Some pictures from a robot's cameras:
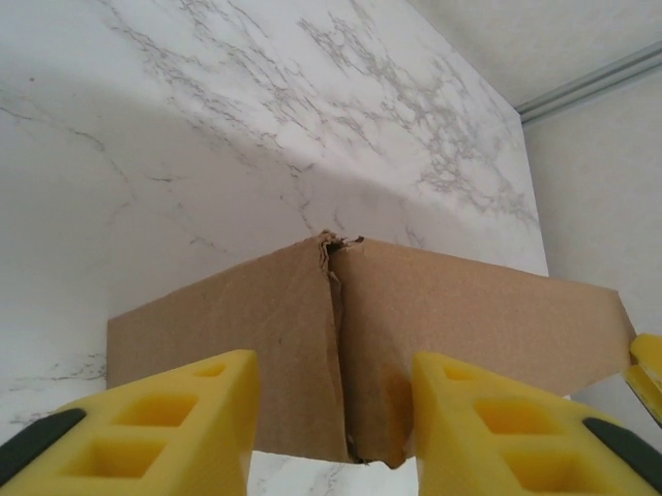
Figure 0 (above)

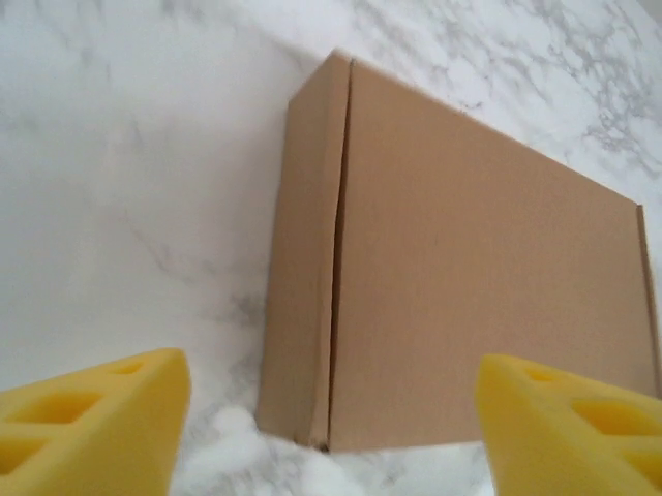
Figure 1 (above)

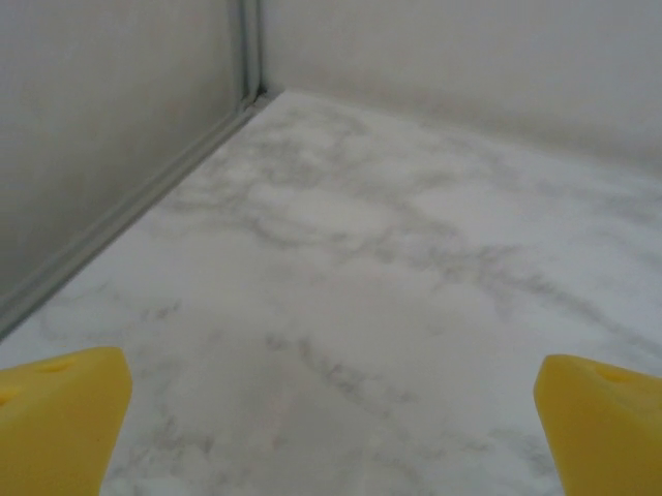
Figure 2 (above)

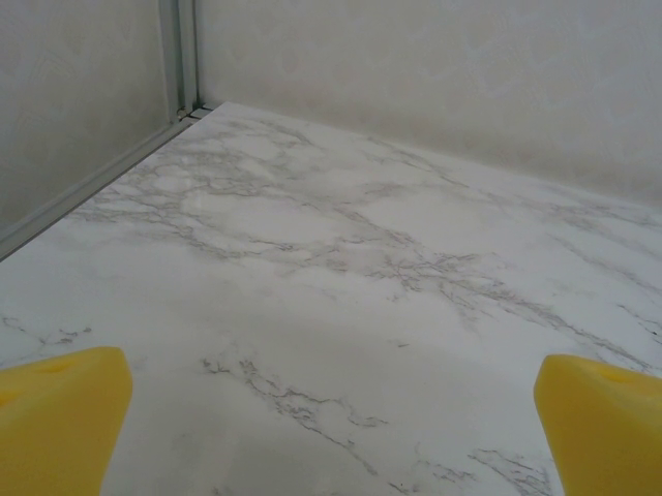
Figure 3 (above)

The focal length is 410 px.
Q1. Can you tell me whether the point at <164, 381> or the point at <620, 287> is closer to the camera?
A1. the point at <164, 381>

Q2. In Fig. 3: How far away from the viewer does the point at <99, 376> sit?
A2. 83 mm

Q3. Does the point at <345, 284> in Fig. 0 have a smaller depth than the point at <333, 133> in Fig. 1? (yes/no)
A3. yes

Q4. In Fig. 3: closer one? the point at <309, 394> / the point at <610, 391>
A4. the point at <610, 391>

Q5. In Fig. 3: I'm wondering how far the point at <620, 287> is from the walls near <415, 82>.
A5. 282 mm

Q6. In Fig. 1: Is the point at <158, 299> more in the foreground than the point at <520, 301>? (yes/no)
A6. yes

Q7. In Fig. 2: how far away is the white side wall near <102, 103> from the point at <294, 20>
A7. 257 mm

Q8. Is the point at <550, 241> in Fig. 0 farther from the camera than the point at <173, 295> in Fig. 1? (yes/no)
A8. yes

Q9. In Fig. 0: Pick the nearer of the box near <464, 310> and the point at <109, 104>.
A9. the box near <464, 310>

